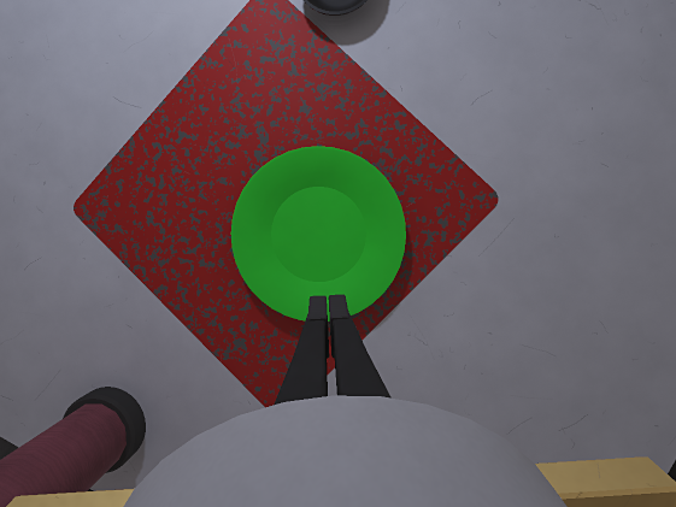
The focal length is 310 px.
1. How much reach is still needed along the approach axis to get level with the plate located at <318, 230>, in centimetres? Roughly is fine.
20 centimetres.
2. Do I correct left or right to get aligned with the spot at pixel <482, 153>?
Right.
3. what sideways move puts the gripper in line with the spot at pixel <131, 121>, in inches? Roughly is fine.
Left 9 inches.
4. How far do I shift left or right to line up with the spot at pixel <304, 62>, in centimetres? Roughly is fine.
Left 2 centimetres.
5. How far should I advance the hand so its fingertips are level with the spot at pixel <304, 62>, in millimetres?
245 millimetres.
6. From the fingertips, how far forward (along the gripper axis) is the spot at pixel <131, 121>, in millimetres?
255 millimetres.
